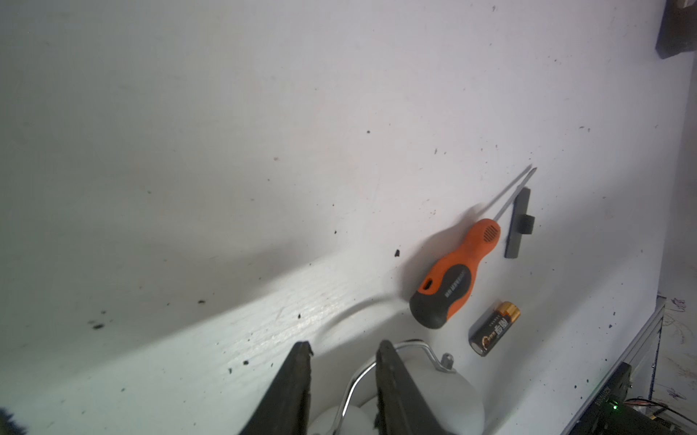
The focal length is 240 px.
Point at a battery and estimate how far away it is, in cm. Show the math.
Pixel: (493, 328)
Opposite edges: (475, 350), (515, 305)
Size in pixels = sqrt((515 - 475)^2 + (350 - 305)^2) = 60 px
True size ≈ 5.0 cm
Distance = focal length * true size / size in pixels = 240 * 5.0 / 60 = 20.0 cm
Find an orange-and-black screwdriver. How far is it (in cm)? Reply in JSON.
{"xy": [453, 275], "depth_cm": 14.0}
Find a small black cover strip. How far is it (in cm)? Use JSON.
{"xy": [519, 223], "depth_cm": 20.3}
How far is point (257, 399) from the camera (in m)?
0.121
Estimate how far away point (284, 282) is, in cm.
11.8
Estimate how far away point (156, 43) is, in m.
0.084
